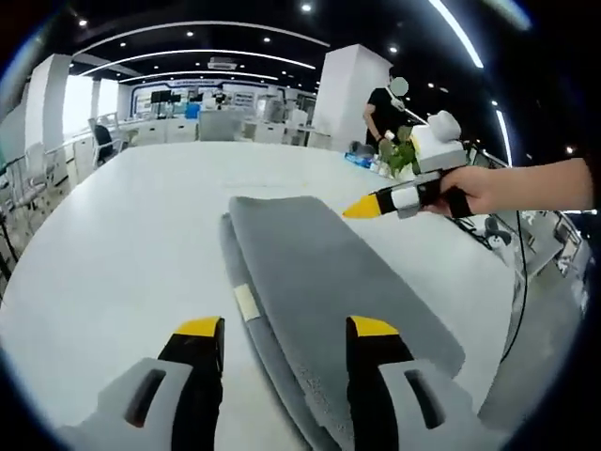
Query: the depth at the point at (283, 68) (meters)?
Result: about 4.609 meters
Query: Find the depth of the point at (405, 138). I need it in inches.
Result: about 27.8 inches
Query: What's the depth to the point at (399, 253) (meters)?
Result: about 0.313 meters
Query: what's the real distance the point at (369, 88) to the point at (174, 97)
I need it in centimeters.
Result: about 484.8 centimeters
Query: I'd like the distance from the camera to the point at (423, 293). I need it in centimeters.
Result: about 23.1 centimeters
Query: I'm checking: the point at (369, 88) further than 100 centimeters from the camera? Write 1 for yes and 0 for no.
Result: 1
